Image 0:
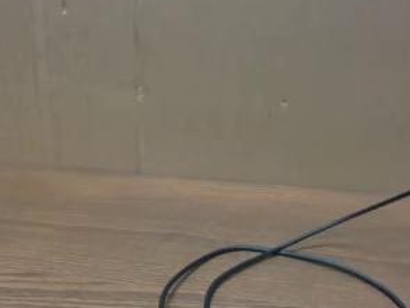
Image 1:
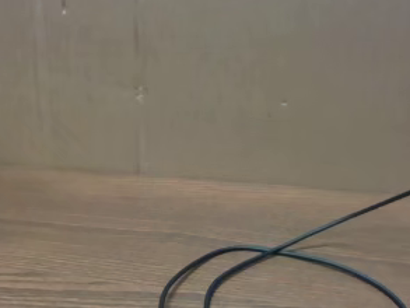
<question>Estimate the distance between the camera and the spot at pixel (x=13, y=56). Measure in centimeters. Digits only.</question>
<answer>62.8</answer>
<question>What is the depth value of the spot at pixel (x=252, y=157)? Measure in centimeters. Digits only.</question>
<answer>62.9</answer>
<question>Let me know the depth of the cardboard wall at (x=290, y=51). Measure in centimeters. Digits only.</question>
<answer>58.0</answer>
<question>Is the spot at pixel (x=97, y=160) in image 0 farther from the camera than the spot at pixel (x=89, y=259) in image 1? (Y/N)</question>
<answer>Y</answer>
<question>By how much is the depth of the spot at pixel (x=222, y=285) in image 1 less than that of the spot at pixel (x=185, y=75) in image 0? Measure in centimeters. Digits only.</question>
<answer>18.9</answer>
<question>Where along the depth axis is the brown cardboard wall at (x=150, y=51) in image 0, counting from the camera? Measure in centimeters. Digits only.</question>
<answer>60.3</answer>
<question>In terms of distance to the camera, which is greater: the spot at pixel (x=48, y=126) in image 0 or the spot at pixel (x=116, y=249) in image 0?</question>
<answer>spot at pixel (x=48, y=126) in image 0</answer>
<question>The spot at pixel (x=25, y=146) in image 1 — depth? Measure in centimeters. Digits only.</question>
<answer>66.8</answer>
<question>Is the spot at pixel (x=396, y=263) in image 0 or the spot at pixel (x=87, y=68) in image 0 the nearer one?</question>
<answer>spot at pixel (x=396, y=263) in image 0</answer>
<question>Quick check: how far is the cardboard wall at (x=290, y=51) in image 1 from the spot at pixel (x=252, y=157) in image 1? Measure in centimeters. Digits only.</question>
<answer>14.6</answer>
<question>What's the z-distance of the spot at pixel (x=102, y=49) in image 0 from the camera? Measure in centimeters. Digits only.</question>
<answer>61.0</answer>
